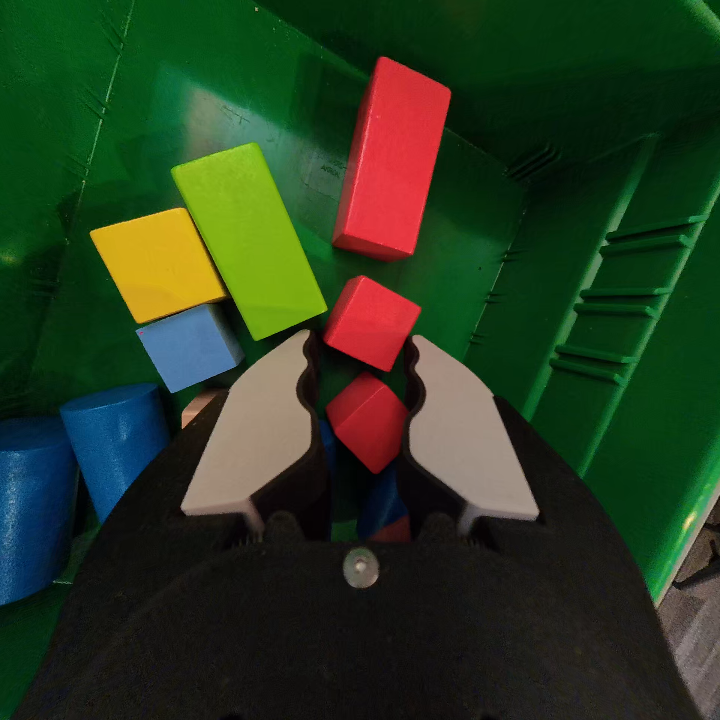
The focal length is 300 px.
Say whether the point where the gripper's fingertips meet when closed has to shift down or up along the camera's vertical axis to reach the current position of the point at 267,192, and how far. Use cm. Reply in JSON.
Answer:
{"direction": "up", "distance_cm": 4.7}

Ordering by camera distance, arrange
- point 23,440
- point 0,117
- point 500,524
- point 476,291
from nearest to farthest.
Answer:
point 500,524, point 0,117, point 23,440, point 476,291

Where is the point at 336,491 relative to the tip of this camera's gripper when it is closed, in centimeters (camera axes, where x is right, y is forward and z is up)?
(-1.3, 1.9, -8.1)

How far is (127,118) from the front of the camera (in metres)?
0.114

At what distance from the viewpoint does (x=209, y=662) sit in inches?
1.56

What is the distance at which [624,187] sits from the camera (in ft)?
0.377

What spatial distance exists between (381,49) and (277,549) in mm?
168

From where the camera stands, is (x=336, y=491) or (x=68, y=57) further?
(x=336, y=491)

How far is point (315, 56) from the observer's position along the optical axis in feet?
0.409

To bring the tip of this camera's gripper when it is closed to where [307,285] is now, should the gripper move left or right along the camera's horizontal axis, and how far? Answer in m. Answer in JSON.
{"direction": "left", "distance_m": 0.020}

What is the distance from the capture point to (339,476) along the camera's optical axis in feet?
0.530

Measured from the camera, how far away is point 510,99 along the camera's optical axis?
4.67 inches

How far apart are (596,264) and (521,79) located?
73 millimetres

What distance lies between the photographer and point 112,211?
11.8 centimetres

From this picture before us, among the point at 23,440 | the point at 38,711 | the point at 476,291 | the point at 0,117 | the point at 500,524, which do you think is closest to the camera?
the point at 38,711

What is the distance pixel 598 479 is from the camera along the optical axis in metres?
0.097

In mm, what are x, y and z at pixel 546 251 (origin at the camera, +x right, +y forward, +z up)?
(86, 139, 50)

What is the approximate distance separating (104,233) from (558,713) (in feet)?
0.472

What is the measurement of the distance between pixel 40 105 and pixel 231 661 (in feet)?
0.489

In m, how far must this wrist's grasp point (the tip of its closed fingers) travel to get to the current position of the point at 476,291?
0.070

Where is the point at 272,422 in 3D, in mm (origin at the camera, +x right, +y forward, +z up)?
(-24, 81, -17)

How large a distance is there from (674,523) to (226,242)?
15.4cm

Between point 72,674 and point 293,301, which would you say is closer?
point 72,674

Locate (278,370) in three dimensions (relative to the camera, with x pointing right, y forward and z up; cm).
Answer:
(-2.7, 10.0, -0.3)

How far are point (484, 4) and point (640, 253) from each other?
0.094 metres

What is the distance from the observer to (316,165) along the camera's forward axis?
0.434 ft

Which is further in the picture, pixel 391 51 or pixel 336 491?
pixel 336 491
